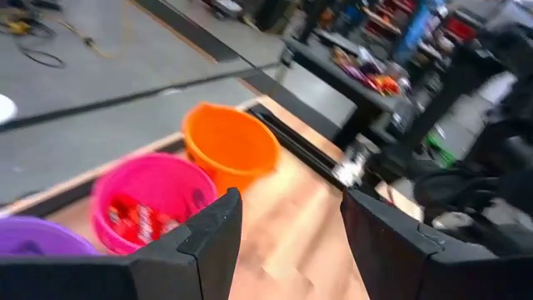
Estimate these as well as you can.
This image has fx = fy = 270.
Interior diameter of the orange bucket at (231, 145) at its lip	154 millimeters
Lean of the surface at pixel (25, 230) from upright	8 deg
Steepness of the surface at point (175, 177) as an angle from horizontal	78 deg
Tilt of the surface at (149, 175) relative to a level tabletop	76 deg
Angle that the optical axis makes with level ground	36 deg
